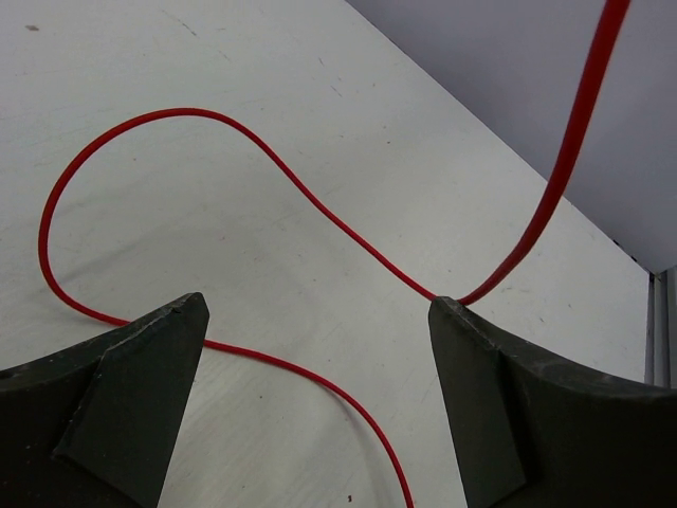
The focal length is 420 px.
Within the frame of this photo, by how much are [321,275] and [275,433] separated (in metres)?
0.096

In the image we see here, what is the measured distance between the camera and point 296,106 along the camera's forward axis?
340mm

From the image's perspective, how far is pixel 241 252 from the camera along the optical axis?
234 millimetres

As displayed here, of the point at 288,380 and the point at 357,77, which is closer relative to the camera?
the point at 288,380

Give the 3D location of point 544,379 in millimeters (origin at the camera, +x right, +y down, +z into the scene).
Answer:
(38, 22, 74)

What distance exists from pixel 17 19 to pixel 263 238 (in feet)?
0.671

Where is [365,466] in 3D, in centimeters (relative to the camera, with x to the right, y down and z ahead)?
(1.7, 9.9, 19.7)

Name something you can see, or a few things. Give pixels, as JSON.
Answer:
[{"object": "thin red cable", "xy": [272, 153]}]

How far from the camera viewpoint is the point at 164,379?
4.52 inches

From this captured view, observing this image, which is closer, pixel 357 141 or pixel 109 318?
pixel 109 318

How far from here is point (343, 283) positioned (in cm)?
25.6

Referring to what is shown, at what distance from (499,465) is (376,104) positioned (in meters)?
0.372

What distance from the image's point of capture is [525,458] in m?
0.076

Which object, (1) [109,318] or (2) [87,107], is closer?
(1) [109,318]

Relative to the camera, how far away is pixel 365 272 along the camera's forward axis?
0.269 m

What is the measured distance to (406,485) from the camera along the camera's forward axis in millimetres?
197

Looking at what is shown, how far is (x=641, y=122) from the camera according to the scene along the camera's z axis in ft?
1.578

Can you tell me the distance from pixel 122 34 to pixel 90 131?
106mm
